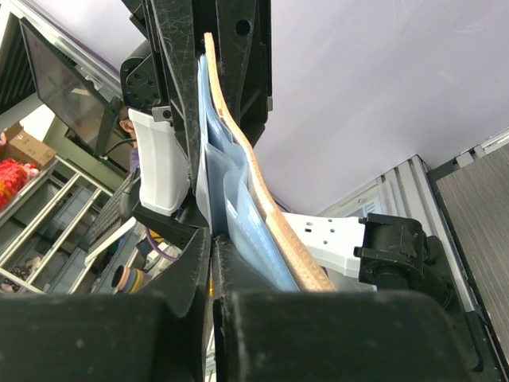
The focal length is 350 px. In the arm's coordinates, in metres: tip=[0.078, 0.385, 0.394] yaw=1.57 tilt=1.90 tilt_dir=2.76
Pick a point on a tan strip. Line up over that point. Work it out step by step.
Tan strip: pixel (313, 282)
Going straight down, the gripper lands: below the picture
Error right in the picture ≈ 0.034 m
Error up in the picture ≈ -0.064 m (as if seen from straight overhead; perspective puts the point's pixel above the landing spot)
Picture right, in the arm's axes = (cos(yaw), sin(yaw)) = (cos(1.57), sin(1.57)) = (0.001, 1.000)
Picture up, in the arm's axes = (-sin(yaw), cos(yaw)) = (-1.000, 0.001)
Move = error right × picture right + error up × picture up = 0.034 × (0.001, 1.000) + (-0.064) × (-1.000, 0.001) = (0.064, 0.034) m
Target = tip + move = (0.078, 0.385) + (0.064, 0.034) = (0.142, 0.419) m
Distance to move = √(0.064² + 0.034²) = 0.072 m
Lined up before the move (within 0.02 m)? 0.072 ≥ 0.02, so no
